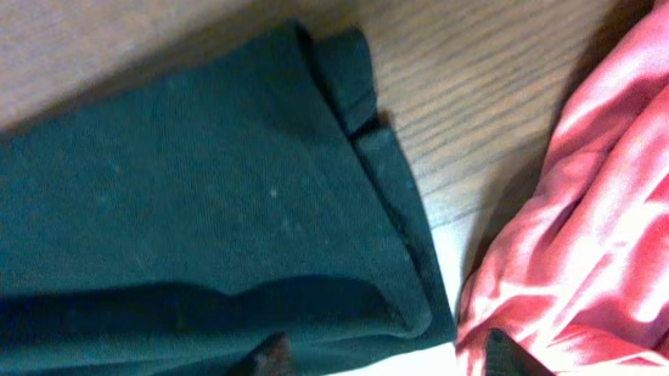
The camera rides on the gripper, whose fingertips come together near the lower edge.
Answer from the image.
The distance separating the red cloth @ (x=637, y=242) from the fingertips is 6 inches.
